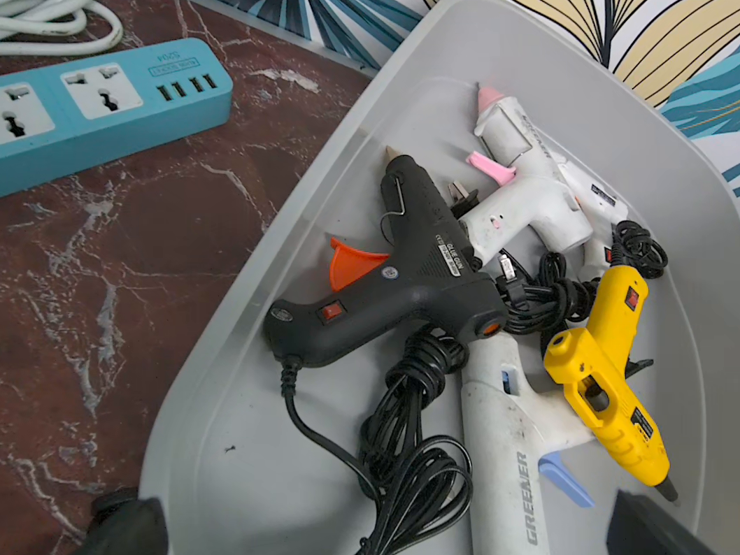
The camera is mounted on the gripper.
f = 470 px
### If the two objects switched spots, which would shift right in the camera's view, the blue power strip or the black glue gun?
a: the blue power strip b: the black glue gun
a

### A vertical line starts at the photo's centre and slides sideways. To cross the blue power strip before reaching a side edge, which way should it slide, right or left?
a: left b: right
a

### If the screen darkens row by row starting at the top, which of the black glue gun or the blue power strip goes dark first?
a: the blue power strip b: the black glue gun
a

